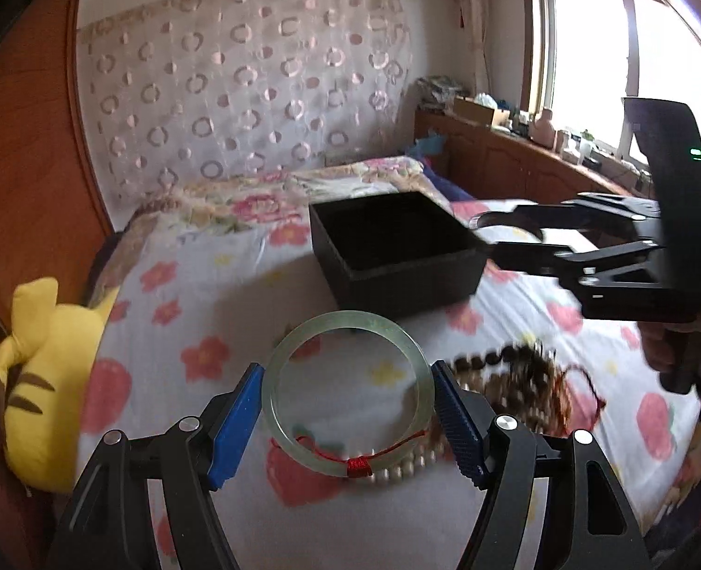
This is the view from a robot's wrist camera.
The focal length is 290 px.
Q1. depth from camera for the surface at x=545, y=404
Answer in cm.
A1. Estimated at 15.5 centimeters.

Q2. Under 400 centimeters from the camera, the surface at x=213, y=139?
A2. yes

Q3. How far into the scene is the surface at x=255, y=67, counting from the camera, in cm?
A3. That's 138.2 centimeters.

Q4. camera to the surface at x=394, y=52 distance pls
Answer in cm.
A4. Close to 156.8 centimeters.

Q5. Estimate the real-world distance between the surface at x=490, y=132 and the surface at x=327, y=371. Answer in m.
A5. Somewhere around 1.746 meters.

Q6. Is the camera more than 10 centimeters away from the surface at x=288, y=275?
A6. yes

